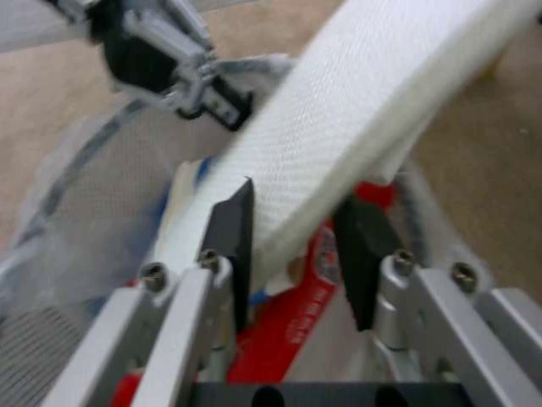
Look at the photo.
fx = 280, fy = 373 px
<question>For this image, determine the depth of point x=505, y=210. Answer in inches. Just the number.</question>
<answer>22.2</answer>
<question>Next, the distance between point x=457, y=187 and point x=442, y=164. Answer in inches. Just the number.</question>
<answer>2.2</answer>
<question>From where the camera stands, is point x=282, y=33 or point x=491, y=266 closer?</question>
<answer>point x=491, y=266</answer>
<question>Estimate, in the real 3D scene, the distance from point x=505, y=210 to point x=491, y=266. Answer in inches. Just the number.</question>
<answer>4.7</answer>
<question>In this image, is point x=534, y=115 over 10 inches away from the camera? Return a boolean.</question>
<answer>True</answer>
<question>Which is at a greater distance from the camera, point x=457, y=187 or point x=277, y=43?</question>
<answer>point x=277, y=43</answer>
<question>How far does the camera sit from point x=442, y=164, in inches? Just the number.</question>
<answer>25.1</answer>
